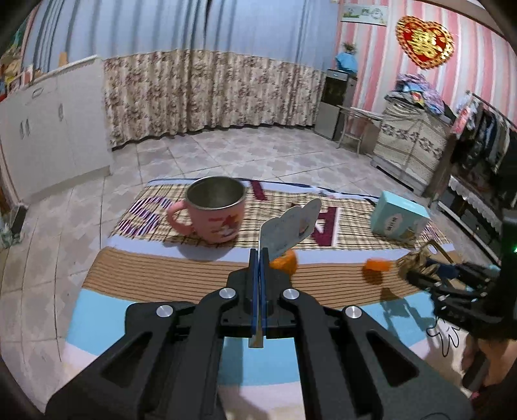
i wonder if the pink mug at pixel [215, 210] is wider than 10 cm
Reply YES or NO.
NO
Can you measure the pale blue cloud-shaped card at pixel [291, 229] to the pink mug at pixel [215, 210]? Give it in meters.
About 0.096 m, straight-line.
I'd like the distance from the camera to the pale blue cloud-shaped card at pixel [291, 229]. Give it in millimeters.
Close to 155 mm.
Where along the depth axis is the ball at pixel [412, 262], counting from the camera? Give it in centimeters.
Close to 17.6 cm.
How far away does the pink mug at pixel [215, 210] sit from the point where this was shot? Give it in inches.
Maybe 8.5 in.
